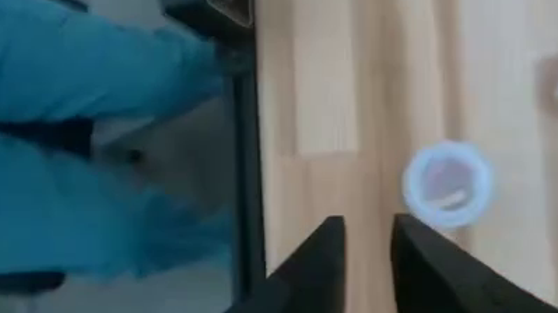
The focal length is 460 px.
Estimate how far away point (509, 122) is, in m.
0.218
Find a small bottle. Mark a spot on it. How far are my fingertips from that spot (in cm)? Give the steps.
Where the fingertips would meet: at (369, 235), depth ≈ 10.9 cm
Small bottle: at (446, 183), depth ≈ 16.6 cm
Ahead = object depth - fingertip depth = 16.6 - 10.9 = 5.7 cm
Right of the fingertips ≈ 3.4 cm
Down from the fingertips ≈ -0.9 cm
Total distance = sqrt(ahead^2 + right^2 + down^2) = sqrt(5.7^2 + 3.4^2 + (-0.9)^2) = 6.7 cm
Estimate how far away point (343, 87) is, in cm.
24.4
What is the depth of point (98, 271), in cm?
73.7
